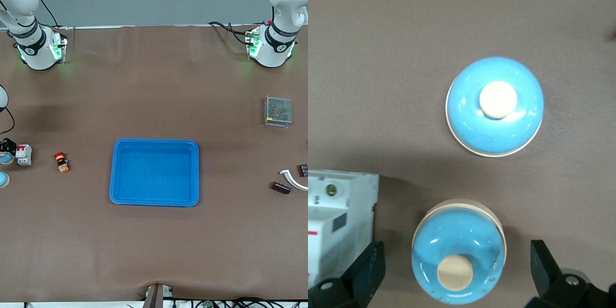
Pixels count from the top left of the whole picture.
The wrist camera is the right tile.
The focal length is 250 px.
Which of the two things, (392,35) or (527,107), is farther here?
(392,35)

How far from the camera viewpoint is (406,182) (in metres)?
0.174

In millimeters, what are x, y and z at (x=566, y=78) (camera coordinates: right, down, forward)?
(71, -52, 165)

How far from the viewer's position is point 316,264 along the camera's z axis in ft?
0.367

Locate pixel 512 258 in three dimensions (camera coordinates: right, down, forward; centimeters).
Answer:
(3.6, 7.4, 17.3)

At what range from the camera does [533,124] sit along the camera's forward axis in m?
0.139

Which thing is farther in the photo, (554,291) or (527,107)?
(527,107)

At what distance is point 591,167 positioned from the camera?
0.166m

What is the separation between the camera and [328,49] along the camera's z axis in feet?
0.565

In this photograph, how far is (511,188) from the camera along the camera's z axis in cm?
17.0

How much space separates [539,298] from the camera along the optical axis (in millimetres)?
86

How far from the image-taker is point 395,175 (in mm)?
174

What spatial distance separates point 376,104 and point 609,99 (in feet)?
0.523

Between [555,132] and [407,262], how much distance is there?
137 mm

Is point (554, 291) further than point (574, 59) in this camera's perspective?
No

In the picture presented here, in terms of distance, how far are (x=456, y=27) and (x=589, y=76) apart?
9.6 centimetres

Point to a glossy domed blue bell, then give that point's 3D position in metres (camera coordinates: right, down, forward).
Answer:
(458, 251), at (-0.002, 0.055, 0.139)

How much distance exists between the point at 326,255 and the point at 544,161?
0.137m
